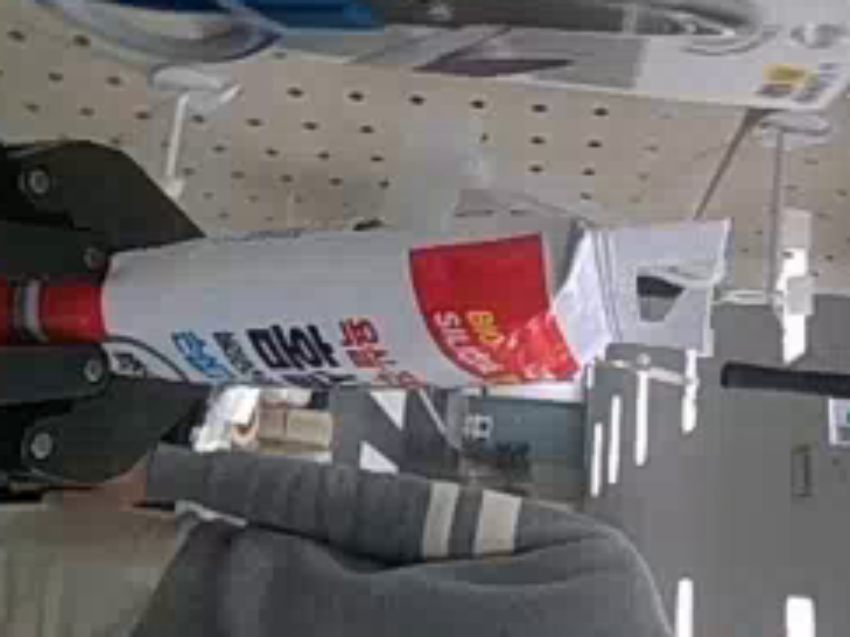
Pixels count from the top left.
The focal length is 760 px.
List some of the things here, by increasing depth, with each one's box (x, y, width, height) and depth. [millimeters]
1. metal pegboard hook: [150, 66, 91, 134], 358 mm
2. metal pegboard hook: [696, 108, 137, 196], 360 mm

